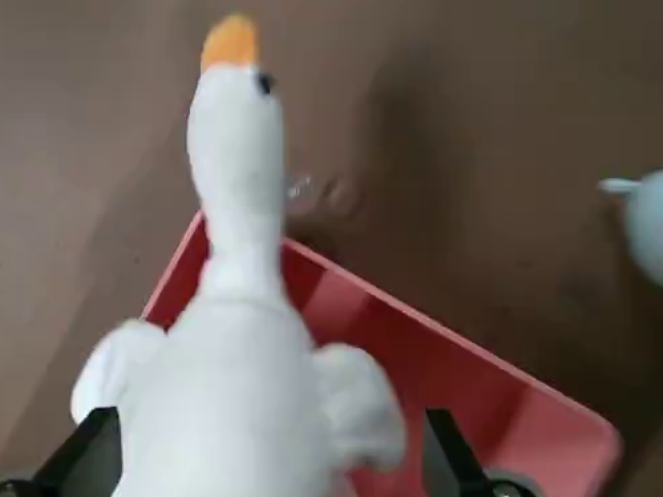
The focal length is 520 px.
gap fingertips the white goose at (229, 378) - 4.6 cm.
